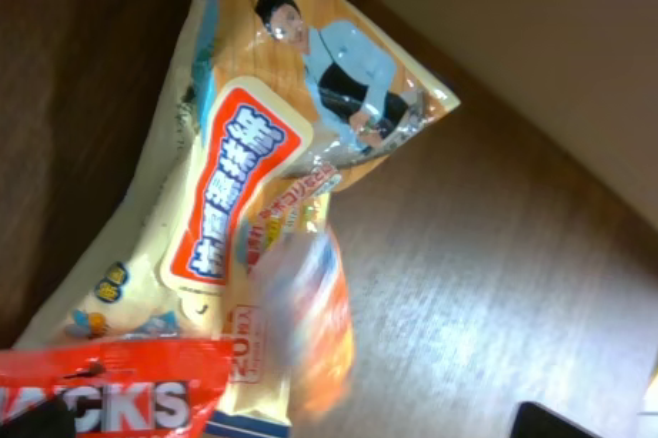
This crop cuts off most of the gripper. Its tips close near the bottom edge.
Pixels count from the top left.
Would lining up on the bag at (140,387) mean heading right?
(a) No
(b) Yes
a
How much reach is still needed along the approach axis to get level with the bag at (140,387)?
(a) 7.8 inches
(b) 3.0 inches
(c) 4.8 inches
b
